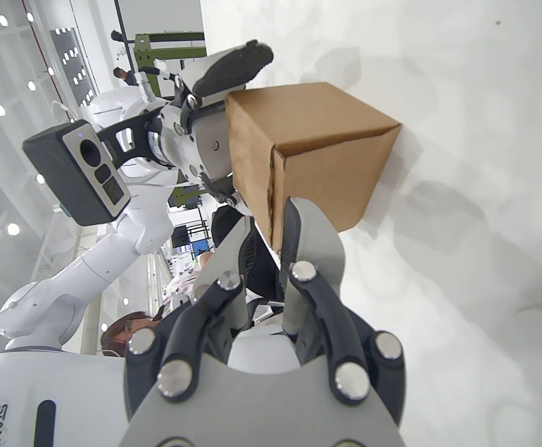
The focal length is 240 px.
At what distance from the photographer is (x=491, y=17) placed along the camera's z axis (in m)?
0.072

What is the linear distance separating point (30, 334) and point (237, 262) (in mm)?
587

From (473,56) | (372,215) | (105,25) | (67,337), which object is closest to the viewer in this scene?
(473,56)

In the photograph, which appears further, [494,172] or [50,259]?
[50,259]

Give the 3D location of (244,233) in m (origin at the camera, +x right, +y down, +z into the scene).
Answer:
(-0.013, 0.004, 0.114)

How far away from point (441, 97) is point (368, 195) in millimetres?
73

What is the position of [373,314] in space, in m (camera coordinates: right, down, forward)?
(0.091, 0.081, 0.205)

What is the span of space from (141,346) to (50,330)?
58.7 centimetres

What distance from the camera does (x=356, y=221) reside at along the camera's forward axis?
180 millimetres

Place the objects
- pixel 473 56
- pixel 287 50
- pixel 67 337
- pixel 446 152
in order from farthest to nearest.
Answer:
pixel 67 337, pixel 287 50, pixel 446 152, pixel 473 56

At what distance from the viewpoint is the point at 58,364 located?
0.361m

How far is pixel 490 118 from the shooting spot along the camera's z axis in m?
0.085

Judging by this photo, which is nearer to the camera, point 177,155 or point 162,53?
point 177,155

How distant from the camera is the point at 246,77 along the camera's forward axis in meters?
0.150

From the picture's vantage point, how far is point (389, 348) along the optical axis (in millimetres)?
67

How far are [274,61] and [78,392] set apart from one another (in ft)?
1.756

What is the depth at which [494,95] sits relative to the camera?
81mm

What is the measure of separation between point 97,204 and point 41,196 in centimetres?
620.3

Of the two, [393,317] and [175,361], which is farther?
[393,317]

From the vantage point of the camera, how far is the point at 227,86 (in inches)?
5.80

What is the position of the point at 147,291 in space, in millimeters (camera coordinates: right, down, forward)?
(-2854, 1547, 5439)

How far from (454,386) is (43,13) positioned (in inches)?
280.35

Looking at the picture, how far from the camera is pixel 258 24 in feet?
0.810
